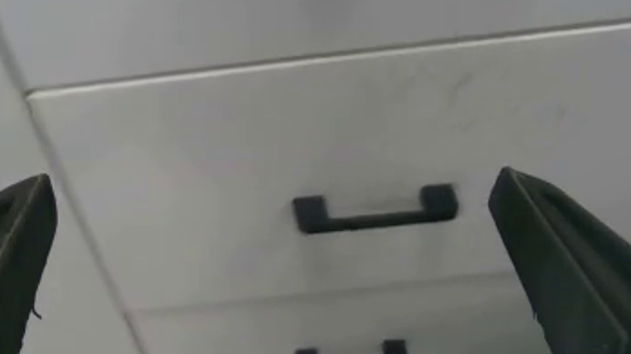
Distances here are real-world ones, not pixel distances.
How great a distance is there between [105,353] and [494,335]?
357 millimetres

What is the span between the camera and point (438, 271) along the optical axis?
1.508ft

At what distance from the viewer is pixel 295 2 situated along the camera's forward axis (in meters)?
0.26

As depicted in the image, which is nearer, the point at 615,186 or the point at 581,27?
the point at 581,27

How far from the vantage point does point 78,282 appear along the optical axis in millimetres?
389

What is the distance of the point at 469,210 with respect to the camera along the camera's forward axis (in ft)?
1.34

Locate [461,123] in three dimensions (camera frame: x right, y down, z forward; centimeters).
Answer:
(7.9, -2.9, 34.1)

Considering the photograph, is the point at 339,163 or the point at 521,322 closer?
the point at 339,163

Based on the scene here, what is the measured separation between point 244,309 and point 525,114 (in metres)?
0.24

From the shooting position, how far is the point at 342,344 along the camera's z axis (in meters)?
0.53

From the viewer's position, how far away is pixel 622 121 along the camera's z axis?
0.37m

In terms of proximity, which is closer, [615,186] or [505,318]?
[615,186]

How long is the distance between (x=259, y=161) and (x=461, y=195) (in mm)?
143

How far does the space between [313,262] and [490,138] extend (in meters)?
0.14

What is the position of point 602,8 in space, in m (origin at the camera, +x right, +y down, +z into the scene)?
(0.134, -0.080, 0.303)

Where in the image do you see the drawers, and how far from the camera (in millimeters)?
(376, 212), 388 millimeters

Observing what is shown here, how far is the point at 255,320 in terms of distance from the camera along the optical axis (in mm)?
469

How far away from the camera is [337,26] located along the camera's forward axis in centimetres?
27.6
